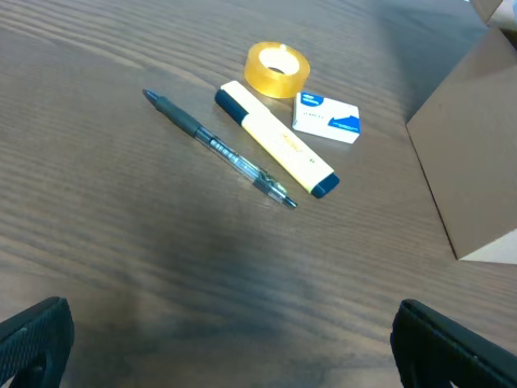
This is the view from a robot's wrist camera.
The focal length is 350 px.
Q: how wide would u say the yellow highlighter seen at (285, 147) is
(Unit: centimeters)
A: 2.3 centimeters
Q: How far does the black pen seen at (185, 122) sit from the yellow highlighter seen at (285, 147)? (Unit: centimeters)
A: 7.5 centimeters
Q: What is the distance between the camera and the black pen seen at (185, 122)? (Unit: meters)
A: 0.255 meters
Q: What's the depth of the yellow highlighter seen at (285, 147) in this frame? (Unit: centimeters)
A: 25.5 centimeters
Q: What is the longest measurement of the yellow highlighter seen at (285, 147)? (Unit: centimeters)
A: 11.6 centimeters
